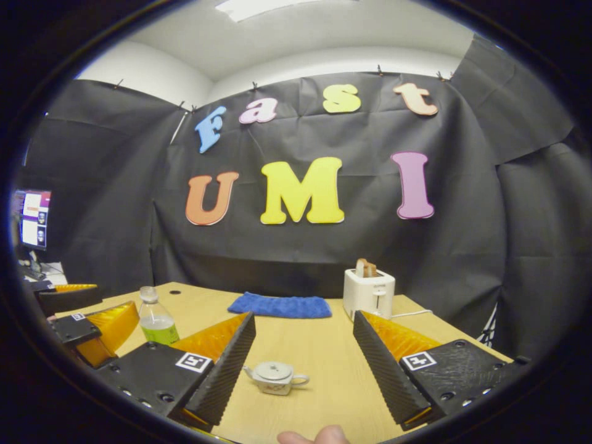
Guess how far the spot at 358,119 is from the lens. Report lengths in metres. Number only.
0.833
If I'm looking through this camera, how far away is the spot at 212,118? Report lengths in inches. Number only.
44.3
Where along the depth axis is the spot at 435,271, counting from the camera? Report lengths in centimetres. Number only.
61.2
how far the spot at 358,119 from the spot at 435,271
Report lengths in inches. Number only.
34.6
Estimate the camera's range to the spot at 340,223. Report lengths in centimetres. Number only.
76.5
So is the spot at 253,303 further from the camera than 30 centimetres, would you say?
Yep
